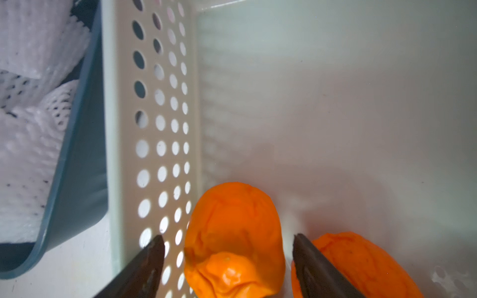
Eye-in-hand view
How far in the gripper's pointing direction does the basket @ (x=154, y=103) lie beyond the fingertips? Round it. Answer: approximately 0.04 meters
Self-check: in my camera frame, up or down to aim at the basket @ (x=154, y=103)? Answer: up
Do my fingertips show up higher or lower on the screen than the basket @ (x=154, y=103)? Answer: lower
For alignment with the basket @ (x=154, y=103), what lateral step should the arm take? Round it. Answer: 0.05 meters to the left
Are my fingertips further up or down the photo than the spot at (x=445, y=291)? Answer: up
